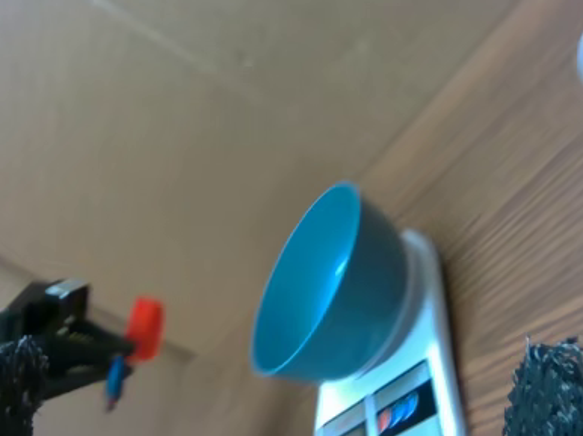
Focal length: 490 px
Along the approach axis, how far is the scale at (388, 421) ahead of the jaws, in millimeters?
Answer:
174 mm
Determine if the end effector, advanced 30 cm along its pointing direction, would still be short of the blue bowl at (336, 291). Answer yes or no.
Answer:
no
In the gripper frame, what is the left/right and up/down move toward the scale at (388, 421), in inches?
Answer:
2.9 in to the right; 8.6 in down
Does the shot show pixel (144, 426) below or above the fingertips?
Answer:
below
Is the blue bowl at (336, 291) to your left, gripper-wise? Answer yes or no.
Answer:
no
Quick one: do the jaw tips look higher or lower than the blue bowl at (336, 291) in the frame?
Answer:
lower
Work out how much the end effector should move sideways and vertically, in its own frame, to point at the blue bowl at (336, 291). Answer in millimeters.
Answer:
34 mm to the right; 124 mm down
